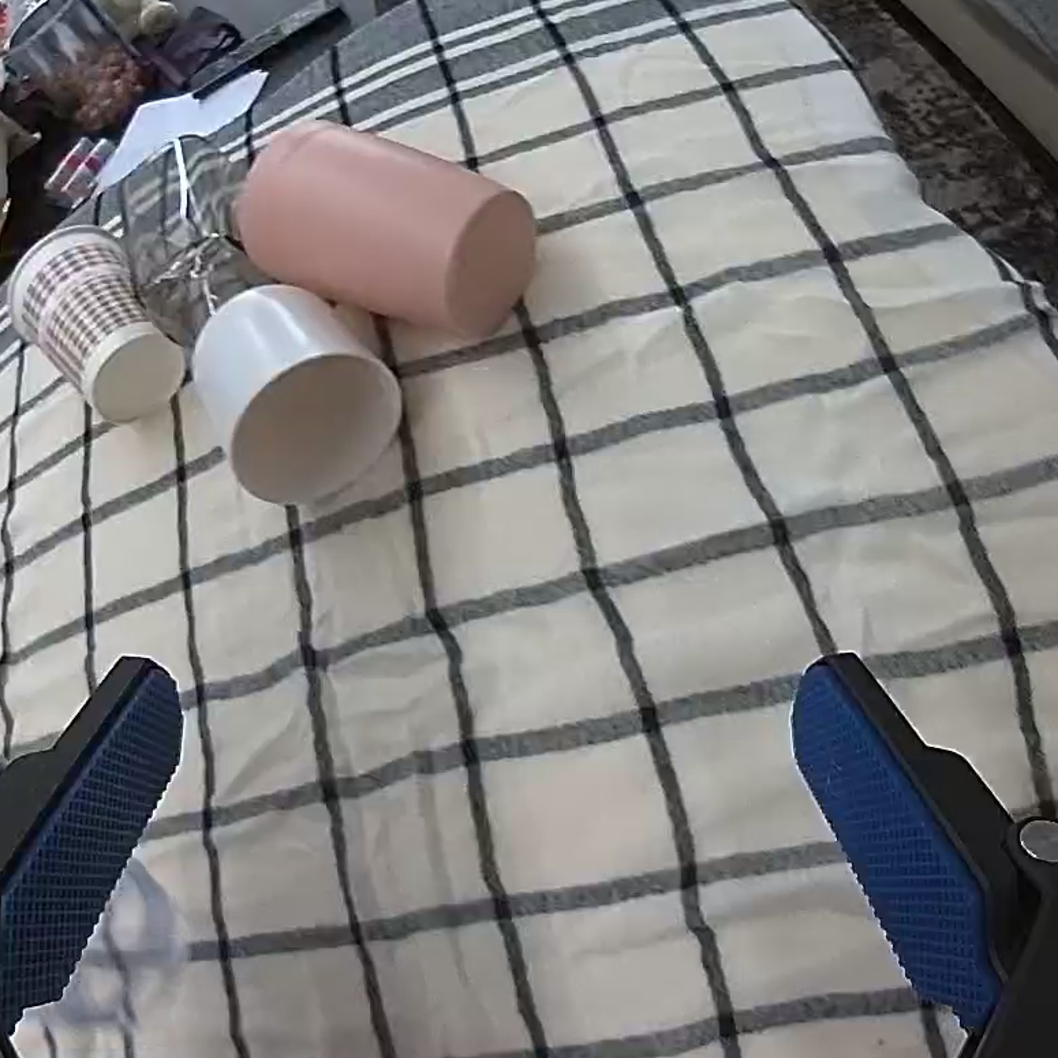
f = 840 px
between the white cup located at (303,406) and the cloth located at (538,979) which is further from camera the white cup
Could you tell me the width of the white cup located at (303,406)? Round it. 8 cm
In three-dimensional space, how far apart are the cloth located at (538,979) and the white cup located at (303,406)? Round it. 20 cm
